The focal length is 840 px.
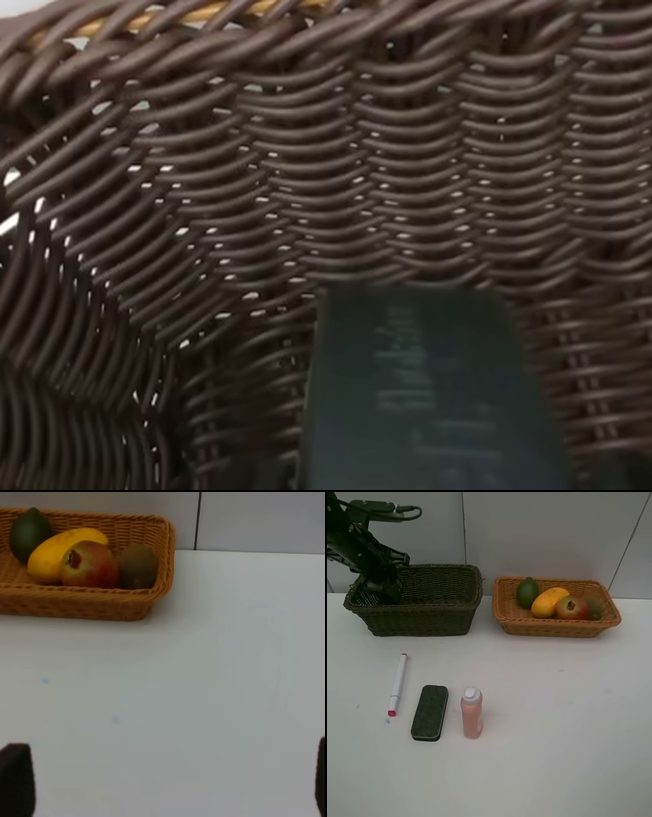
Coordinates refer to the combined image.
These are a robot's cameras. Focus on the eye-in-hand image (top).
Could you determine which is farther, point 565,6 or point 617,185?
point 617,185

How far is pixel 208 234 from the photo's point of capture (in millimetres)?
180

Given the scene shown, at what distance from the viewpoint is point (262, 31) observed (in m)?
0.142

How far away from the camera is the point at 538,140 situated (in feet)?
0.547

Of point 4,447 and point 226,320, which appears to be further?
point 226,320

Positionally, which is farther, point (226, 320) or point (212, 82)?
point (226, 320)

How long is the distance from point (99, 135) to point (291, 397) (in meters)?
0.080

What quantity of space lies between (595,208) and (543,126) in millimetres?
32

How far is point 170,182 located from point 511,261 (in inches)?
3.21

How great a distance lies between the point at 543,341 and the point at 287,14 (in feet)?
0.336

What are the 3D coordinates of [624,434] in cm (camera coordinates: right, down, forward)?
(6.8, 4.3, 19.1)

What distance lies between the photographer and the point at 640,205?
187mm

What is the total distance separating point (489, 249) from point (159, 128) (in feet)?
0.266

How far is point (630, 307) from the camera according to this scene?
0.198 metres

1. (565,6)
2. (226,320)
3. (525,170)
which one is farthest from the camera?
(226,320)

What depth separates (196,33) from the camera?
0.467ft

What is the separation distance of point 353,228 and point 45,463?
75 millimetres

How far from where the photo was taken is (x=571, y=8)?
142 mm

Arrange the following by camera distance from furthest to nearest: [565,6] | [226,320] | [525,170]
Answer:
[226,320]
[525,170]
[565,6]

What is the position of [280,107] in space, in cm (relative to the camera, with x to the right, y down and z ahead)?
(-0.8, -2.5, 15.4)

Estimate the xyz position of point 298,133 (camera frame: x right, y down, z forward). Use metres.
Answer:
(-0.005, -0.021, 0.160)

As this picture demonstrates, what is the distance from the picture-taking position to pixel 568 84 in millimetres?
156

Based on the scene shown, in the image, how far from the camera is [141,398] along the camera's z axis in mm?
196
